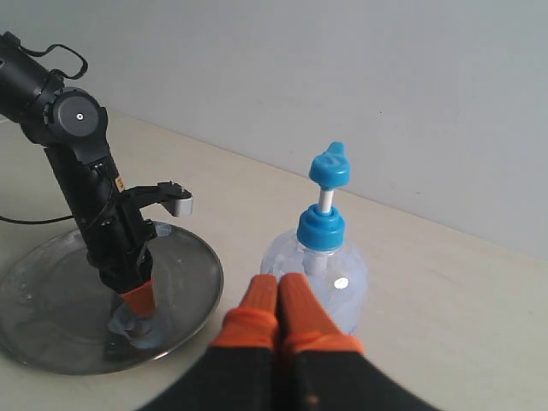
### Is the distance from the camera to pixel [82, 200] greater than the distance to pixel [404, 298]?
No.

### Estimate depth: pixel [267, 312].
Approx. 9.3 cm.

### Depth-wise, which is further back, pixel [525, 23] or pixel [34, 181]?
Pixel [34, 181].

### How far into the scene is pixel [371, 73], counting from the camera?
Approx. 68.5 cm.

### Taking depth into account, what's the distance between pixel [404, 298] and pixel [34, 181]?
Approx. 63.2 cm.

### Estimate the true distance between pixel [525, 23] and pixel [371, 73].
Approx. 21.7 cm.

